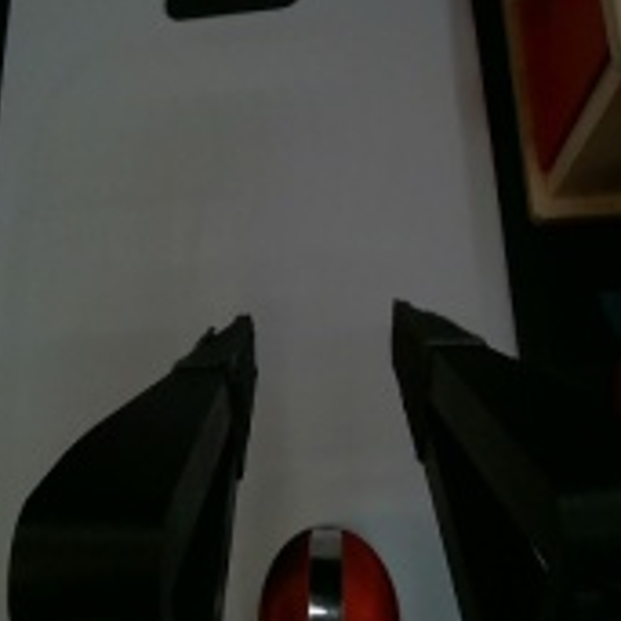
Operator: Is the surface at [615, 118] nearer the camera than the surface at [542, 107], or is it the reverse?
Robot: the surface at [615, 118]
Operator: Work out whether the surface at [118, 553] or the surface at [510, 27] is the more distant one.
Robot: the surface at [510, 27]
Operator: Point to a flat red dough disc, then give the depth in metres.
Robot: not in view
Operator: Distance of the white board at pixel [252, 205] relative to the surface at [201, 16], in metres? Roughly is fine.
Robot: 0.09 metres
